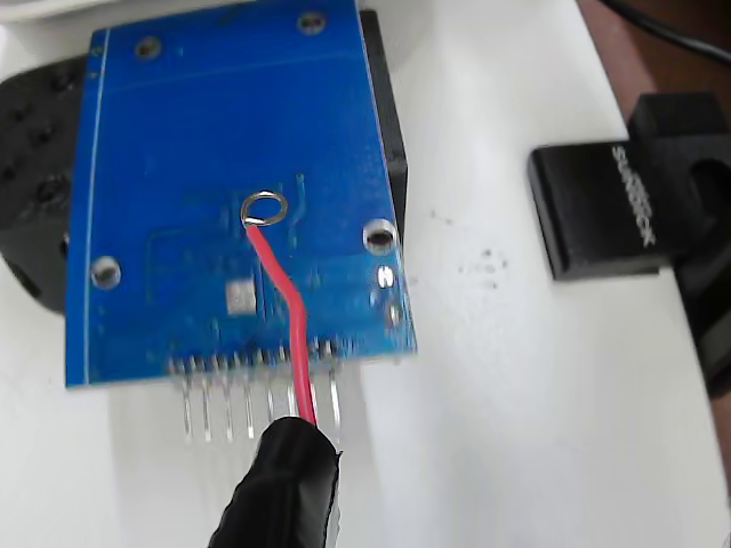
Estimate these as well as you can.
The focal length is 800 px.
pixel 118,484 distance from lens:
24 centimetres.
depth reading for pixel 512,456:
24 centimetres.
pixel 522,305 observed depth:
26 centimetres.
